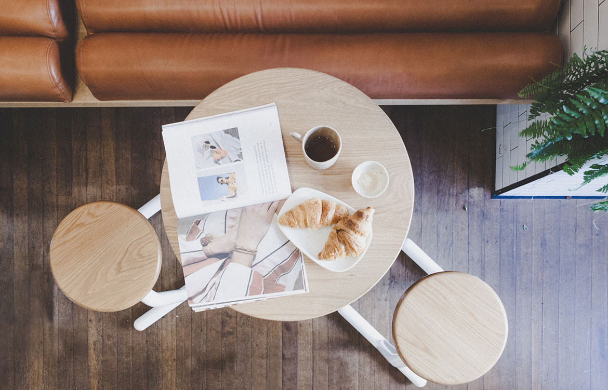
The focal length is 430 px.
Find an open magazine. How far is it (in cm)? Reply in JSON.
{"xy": [232, 207], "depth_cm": 103.7}
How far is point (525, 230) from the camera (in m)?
1.608
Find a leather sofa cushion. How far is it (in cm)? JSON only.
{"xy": [320, 54], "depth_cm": 120.5}
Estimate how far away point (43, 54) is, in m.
1.221
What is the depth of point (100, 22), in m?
1.267
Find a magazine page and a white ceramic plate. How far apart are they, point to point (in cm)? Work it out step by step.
Magazine page: pixel (238, 257), depth ≈ 101.3 cm
White ceramic plate: pixel (317, 236), depth ≈ 102.3 cm
Offset across the image ≈ 19.1 cm
Depth offset = 102.3 - 101.3 = 1.0 cm
Straight-line distance = √(offset across the image² + depth offset²) = √(19.1² + 1.0²) = 19.1 cm
